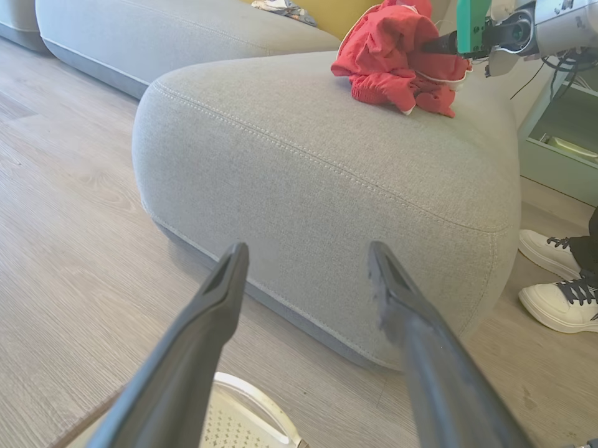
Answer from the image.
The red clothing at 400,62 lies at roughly 406 millimetres from the camera.
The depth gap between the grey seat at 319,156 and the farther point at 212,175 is 66 millimetres.
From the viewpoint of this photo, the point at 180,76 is 430 millimetres away.
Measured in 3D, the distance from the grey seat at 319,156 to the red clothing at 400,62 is 199 millimetres.
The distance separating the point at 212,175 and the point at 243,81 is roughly 141 millimetres.
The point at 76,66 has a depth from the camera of 1152 millimetres.
